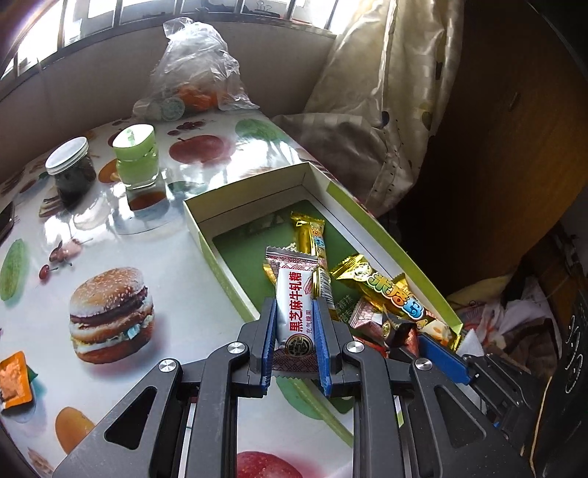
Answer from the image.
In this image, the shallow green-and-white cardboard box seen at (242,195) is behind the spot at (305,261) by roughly 0.085 m.
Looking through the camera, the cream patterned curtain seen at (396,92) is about 0.413 m away.
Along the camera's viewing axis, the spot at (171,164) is 0.254 m out.
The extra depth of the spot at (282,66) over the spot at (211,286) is 0.286 m.
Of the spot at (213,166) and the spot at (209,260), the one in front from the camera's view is the spot at (209,260).
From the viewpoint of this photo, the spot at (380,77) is 0.413 m away.
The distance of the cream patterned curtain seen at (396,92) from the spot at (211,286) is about 0.572 m.
